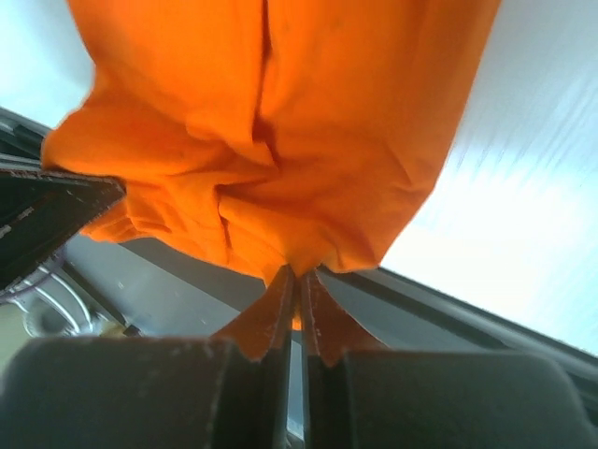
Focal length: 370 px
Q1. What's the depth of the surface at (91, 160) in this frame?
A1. around 18.8 cm

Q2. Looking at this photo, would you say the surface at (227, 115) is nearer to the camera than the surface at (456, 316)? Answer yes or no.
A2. yes

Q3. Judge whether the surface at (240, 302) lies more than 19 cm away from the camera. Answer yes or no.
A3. yes

